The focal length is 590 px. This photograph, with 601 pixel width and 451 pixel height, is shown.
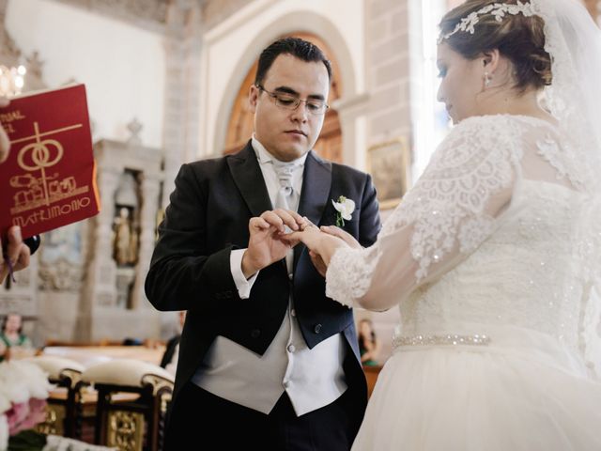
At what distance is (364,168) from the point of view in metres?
6.73

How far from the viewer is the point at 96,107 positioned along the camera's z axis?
34.2 ft

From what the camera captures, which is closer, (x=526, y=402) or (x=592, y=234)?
(x=526, y=402)

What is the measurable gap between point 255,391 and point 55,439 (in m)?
0.72

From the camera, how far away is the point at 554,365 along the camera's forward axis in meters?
1.46

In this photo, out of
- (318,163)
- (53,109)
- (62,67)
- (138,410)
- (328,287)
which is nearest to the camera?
(53,109)

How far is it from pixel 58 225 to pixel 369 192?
3.67 ft

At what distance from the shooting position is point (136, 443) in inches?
135

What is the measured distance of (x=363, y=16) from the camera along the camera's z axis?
7082mm

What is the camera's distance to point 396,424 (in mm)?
1494

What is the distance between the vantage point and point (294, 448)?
1.69 meters

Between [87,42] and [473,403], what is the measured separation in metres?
10.6

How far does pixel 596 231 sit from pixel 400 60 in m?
5.15

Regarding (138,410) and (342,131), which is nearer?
(138,410)

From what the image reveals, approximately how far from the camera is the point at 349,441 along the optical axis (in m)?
1.83

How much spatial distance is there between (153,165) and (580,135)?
9.85 meters

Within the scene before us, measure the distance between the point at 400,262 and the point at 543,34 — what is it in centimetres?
79

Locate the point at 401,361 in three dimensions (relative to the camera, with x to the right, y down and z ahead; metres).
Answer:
(0.28, 0.37, 1.62)

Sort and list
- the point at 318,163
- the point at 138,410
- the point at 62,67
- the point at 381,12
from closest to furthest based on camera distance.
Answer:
the point at 318,163 < the point at 138,410 < the point at 381,12 < the point at 62,67

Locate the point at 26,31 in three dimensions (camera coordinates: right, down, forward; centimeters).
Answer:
(-459, -325, 984)

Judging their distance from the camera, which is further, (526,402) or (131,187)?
(131,187)

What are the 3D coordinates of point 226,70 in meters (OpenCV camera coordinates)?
(-1.25, -2.63, 9.98)

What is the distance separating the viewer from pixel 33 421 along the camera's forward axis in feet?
3.34
